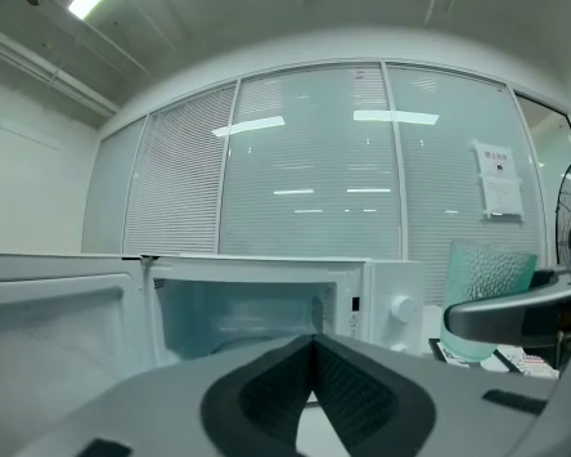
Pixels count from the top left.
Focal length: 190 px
Let me check the distance from the open microwave seen at (246, 307) to the spot at (328, 358). I need it in inches. 18.4 inches
Let me know the depth of the spot at (320, 243). I need it in inches. 40.2 inches
What's the camera's distance to the open microwave seen at (246, 307), in inches? 20.0 inches
Give the depth of the spot at (301, 174) relative to the camera. I need it in inches. 43.8 inches
distance from camera to the spot at (257, 169), in inches? 47.3 inches
Camera-to-spot at (435, 160) range, in inches? 35.7 inches
Quick one: the spot at (328, 358) nearer the lens than the spot at (346, 186)? yes
